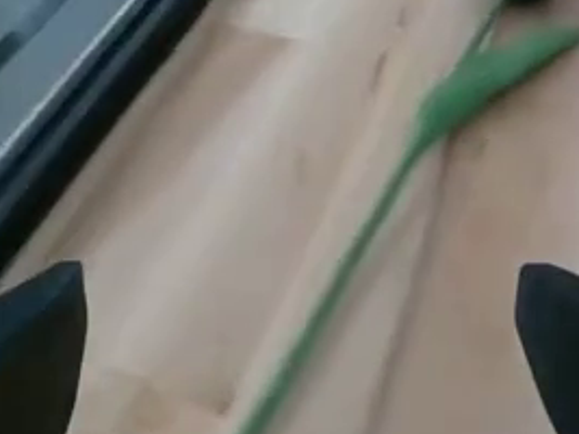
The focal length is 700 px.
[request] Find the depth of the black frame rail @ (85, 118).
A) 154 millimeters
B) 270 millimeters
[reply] B) 270 millimeters
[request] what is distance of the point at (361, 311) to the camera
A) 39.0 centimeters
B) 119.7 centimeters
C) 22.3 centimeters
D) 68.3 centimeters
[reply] C) 22.3 centimeters
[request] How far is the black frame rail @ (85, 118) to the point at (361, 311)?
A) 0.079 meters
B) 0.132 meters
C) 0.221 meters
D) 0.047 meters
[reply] B) 0.132 meters
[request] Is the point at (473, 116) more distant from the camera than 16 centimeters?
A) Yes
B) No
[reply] A) Yes
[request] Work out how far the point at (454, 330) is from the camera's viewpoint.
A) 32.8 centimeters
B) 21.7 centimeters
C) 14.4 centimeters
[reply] B) 21.7 centimeters
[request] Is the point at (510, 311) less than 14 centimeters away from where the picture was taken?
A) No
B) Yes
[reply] A) No
